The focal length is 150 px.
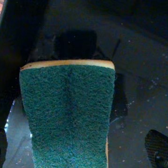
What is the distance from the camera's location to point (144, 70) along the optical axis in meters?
0.12

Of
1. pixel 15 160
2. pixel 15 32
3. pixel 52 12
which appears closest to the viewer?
pixel 15 32

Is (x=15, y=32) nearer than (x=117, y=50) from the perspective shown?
Yes

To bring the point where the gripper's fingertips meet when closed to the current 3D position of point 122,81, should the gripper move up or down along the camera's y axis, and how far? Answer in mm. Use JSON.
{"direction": "up", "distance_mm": 36}

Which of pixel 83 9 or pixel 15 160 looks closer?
pixel 83 9

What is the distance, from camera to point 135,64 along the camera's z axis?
0.12m

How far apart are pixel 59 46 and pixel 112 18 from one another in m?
0.04

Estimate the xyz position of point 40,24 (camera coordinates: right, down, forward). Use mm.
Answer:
(-30, -41, 103)

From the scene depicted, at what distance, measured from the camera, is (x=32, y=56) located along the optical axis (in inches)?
4.24

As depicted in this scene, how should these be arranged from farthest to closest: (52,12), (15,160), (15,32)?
1. (15,160)
2. (52,12)
3. (15,32)

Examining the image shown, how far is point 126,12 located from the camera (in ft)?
0.35

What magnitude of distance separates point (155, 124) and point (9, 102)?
4.61 inches

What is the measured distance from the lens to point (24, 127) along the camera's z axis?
0.395 feet

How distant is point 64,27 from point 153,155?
0.10 m

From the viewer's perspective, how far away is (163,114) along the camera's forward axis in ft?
0.41

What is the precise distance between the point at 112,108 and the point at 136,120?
0.91 inches

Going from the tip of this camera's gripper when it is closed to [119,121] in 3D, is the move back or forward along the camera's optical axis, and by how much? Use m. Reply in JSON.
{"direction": "forward", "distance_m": 0.030}

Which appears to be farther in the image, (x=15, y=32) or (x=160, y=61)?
(x=160, y=61)

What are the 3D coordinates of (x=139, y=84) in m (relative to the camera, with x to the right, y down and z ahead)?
(0.043, 0.001, 0.118)

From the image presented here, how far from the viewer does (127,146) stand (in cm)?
13.1

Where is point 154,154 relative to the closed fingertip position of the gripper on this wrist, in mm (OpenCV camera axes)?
(46, 7, -7)

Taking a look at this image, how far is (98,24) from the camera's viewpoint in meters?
0.11

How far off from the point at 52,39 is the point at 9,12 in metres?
0.04

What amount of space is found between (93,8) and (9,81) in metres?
0.07

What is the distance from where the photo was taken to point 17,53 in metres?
0.09

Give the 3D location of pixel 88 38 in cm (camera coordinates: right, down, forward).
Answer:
(0.3, -3.2, 10.8)

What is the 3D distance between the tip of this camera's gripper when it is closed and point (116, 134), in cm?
4.7
